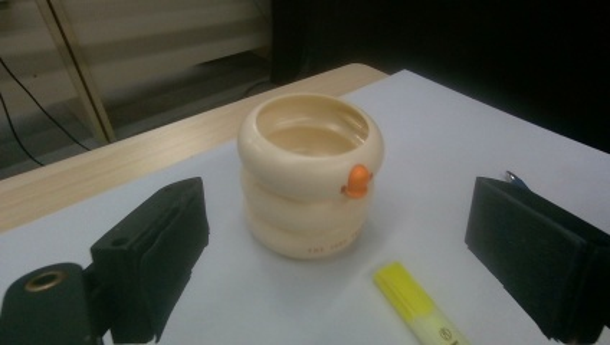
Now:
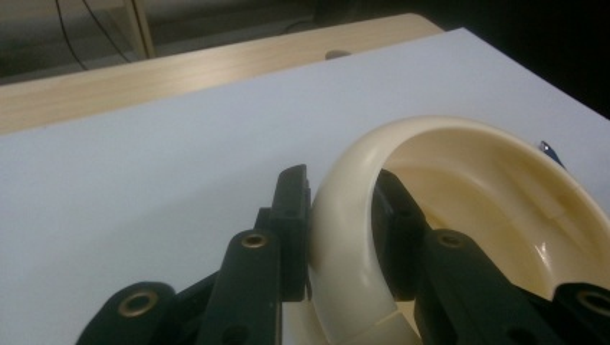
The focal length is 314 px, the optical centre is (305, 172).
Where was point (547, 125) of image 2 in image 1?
[508, 153]
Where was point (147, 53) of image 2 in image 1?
[107, 138]
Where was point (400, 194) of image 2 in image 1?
on the gripper
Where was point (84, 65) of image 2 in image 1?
[38, 161]
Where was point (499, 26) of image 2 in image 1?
[439, 62]
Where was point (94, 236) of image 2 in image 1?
out of view
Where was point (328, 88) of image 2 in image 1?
hidden
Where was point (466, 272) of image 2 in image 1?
on the gripper
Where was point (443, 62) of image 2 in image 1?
[391, 106]
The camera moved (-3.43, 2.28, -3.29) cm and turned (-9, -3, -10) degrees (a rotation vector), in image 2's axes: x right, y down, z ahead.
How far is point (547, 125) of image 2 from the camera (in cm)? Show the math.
Same point in image 1: (508, 153)
Lens distortion: small
Corrected for the turn = (508, 153) rotated by (9, 3, 10) degrees = (540, 141)
Disparity in y = 141 − 125 = 16 px
Pixels from centre = 141 − 172 = -31 px
Depth = (focal length × move down − pixels from centre × move ahead) / disparity = (314 × 2.28 − (-31) × (-3.29)) / 16 = (715.92 − 101.99) / 16 = 613.93 / 16 = 38.4 cm
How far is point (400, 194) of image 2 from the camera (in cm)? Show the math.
Same point in image 1: it moves with the camera, so can't triangulate
Depth ≈ 8.1 cm
